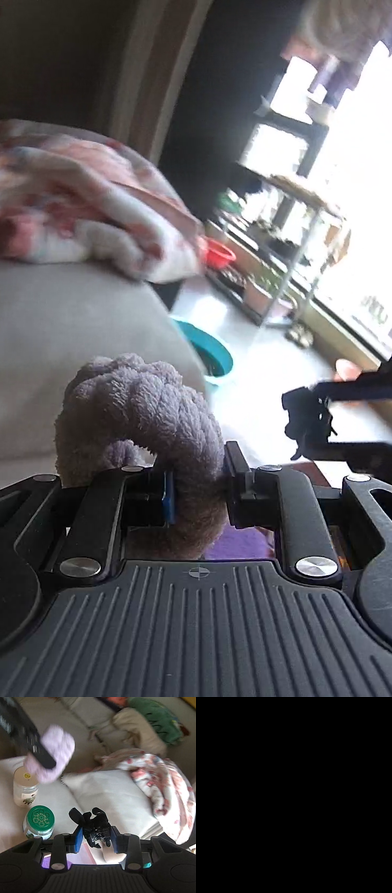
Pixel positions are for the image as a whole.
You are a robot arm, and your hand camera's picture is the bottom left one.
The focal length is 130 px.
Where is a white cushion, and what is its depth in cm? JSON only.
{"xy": [108, 795], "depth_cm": 37.9}
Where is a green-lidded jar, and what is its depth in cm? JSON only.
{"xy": [40, 822], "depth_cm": 27.9}
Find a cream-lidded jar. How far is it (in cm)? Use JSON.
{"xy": [25, 788], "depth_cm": 28.8}
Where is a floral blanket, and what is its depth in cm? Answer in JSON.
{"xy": [163, 788], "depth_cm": 43.1}
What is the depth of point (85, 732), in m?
0.976
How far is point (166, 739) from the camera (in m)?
0.706
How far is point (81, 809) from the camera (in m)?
0.453
